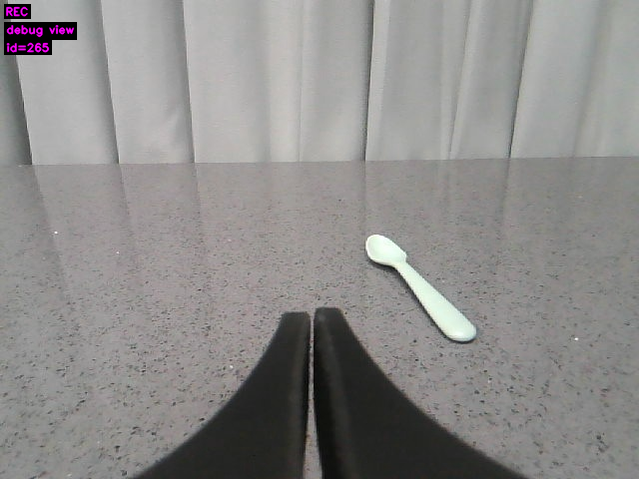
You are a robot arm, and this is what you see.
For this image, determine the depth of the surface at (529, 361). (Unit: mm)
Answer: 309mm
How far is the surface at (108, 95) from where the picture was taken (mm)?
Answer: 753mm
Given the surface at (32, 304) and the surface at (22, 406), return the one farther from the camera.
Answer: The surface at (32, 304)
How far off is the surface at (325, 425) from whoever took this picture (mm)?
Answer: 86mm
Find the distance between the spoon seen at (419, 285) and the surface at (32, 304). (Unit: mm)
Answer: 296mm
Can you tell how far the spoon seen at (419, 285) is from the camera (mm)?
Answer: 381mm
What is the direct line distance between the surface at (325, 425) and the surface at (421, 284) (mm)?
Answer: 308mm
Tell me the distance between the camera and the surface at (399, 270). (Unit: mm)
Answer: 405mm
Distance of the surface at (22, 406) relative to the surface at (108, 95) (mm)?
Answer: 573mm
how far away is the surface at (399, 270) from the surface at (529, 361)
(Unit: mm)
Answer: 123mm
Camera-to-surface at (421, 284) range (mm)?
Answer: 382mm
